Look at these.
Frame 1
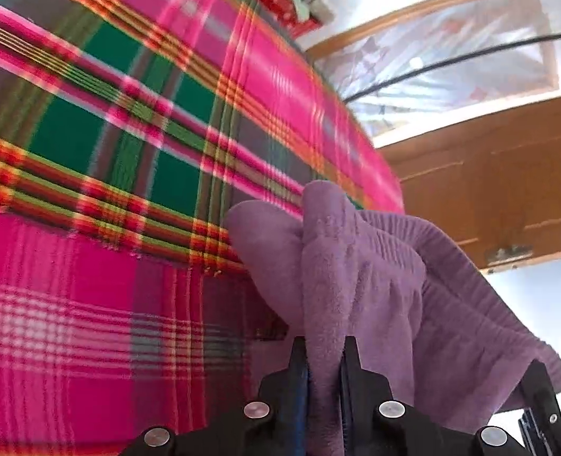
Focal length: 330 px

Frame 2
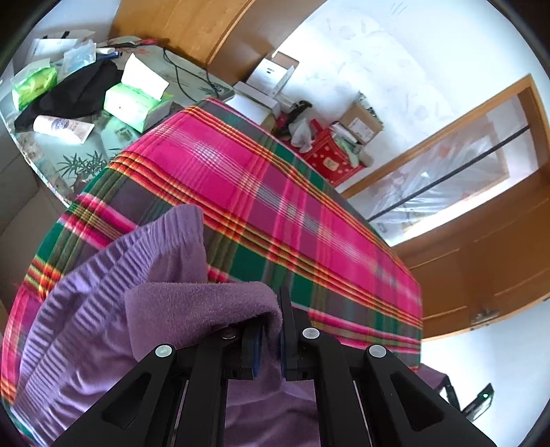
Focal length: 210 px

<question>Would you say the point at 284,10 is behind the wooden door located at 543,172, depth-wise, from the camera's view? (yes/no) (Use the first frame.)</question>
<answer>no</answer>
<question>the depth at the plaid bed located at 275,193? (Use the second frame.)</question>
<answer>Estimated at 11.5 inches.</answer>
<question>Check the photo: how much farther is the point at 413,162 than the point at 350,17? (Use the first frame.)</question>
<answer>22.9 inches, approximately.</answer>
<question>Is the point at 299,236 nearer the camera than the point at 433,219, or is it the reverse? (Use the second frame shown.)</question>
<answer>I'd say the point at 299,236.</answer>
